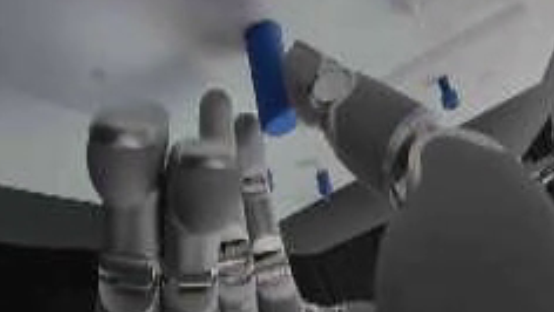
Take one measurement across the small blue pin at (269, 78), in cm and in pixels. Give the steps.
Physical size ≈ 4.1 cm
Edge pixels: (260, 23), (279, 134)
Apparent size = √((279 − 260)² + (134 − 23)²) = 113 px
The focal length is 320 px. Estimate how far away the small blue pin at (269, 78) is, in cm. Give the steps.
Depth = focal length × physical size / apparent size = 320 × 4.1 / 113 = 11.6 cm
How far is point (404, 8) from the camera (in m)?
0.154
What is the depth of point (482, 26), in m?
0.183
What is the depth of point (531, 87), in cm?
31.6
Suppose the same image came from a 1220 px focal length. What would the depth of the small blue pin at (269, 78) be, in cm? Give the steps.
Depth = focal length × physical size / apparent size = 1220 × 4.1 / 113 = 44.3 cm
